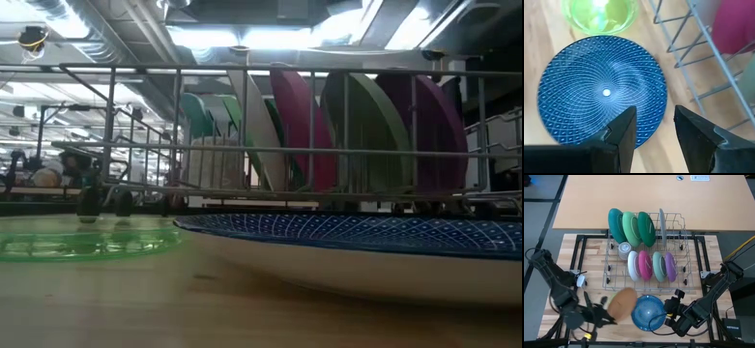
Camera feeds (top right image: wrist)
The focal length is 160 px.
**Question:** I need the approach-axis distance from the fingertips to the pale green bowl at column 599, row 11. Reply in plain English.
**Answer:** 27.8cm.

**Question:** Estimate the vertical offset, in the gripper's frame, from the end-effector axis to the pale green bowl at column 599, row 11. Reply in plain English.
**Answer:** Approximately 8.8cm up.

**Question:** Which direction and how far sideways to align the fingertips with the pale green bowl at column 599, row 11? Reply in plain English.
**Answer:** 10.7cm to the left, more or less.

